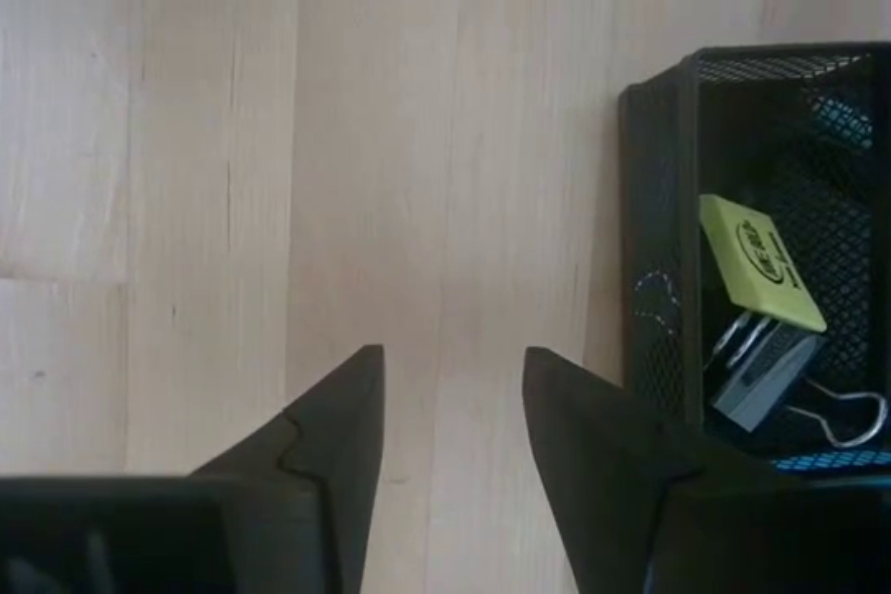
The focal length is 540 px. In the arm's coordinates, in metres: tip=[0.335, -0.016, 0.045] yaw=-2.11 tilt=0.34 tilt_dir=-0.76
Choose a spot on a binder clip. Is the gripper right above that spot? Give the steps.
Binder clip: at (776, 380)
Where the gripper would land: (423, 350)
Offset right in the picture ≈ 0.090 m
Offset up in the picture ≈ -0.004 m
Picture right, in the arm's axes = (cos(yaw), sin(yaw)) = (cos(-2.11), sin(-2.11)) = (-0.513, -0.858)
Picture up, in the arm's axes = (-sin(yaw), cos(yaw)) = (0.858, -0.513)
Move = offset right × picture right + offset up × picture up = 0.090 × (-0.513, -0.858) + (-0.004) × (0.858, -0.513) = (-0.050, -0.075) m
New position = tip + move = (0.335, -0.016) + (-0.050, -0.075) = (0.285, -0.091) m
Length of the move = √((-0.050)² + (-0.075)²) = 0.090 m
Lined up (within 0.02 m)? 0.090 ≥ 0.02, so no
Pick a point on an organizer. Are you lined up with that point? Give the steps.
Organizer: at (652, 248)
Where the gripper would land: (423, 350)
Offset right in the picture ≈ 0.060 m
Offset up in the picture ≈ 0.031 m
Picture right, in the arm's axes = (cos(yaw), sin(yaw)) = (cos(-2.11), sin(-2.11)) = (-0.513, -0.858)
Picture up, in the arm's axes = (-sin(yaw), cos(yaw)) = (0.858, -0.513)
Move = offset right × picture right + offset up × picture up = 0.060 × (-0.513, -0.858) + 0.031 × (0.858, -0.513) = (-0.004, -0.067) m
New position = tip + move = (0.335, -0.016) + (-0.004, -0.067) = (0.331, -0.083) m
Length of the move = √((-0.004)² + (-0.067)²) = 0.067 m
Lined up (within 0.02 m)? 0.067 ≥ 0.02, so no
